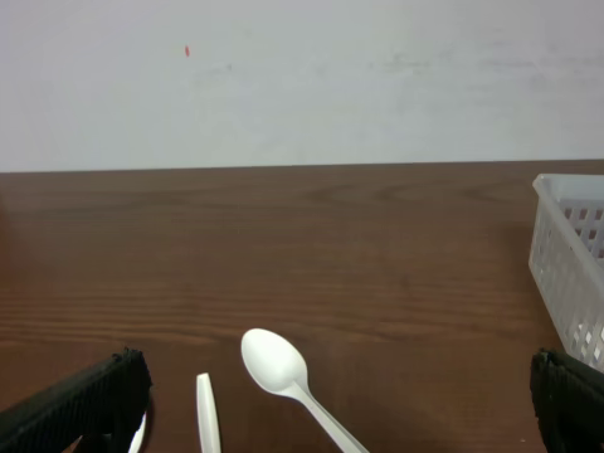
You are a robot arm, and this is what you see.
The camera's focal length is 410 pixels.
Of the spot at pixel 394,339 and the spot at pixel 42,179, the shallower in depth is the spot at pixel 394,339.
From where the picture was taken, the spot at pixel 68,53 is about 55.0 centimetres away.
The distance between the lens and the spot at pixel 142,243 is 46.0 centimetres.
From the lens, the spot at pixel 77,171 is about 64.6 centimetres away.
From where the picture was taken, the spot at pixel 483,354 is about 29.6 centimetres away.
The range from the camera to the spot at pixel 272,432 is 25.9 centimetres.
